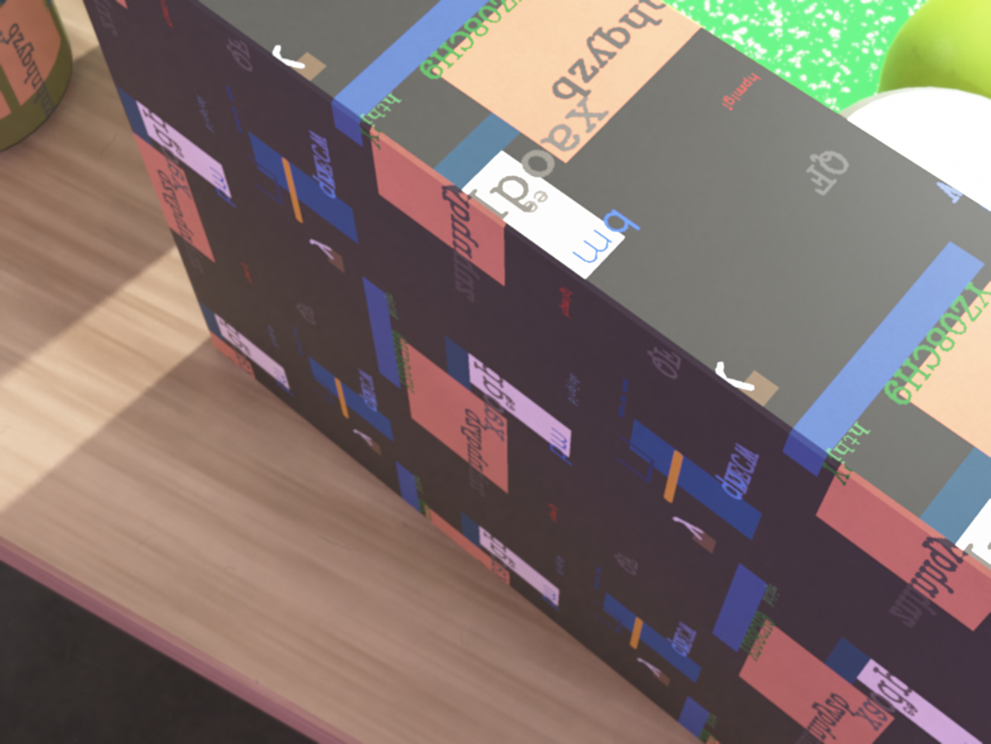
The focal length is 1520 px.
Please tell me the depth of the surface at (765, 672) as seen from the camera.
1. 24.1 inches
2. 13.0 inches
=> 2
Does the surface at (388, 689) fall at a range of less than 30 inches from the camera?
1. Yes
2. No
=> 1
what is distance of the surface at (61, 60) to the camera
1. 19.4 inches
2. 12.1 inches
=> 1
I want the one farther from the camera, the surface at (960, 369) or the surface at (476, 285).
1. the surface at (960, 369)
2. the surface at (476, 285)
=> 2
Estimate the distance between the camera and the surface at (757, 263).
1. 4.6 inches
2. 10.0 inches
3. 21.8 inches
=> 2
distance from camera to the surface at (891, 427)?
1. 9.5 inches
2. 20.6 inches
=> 1
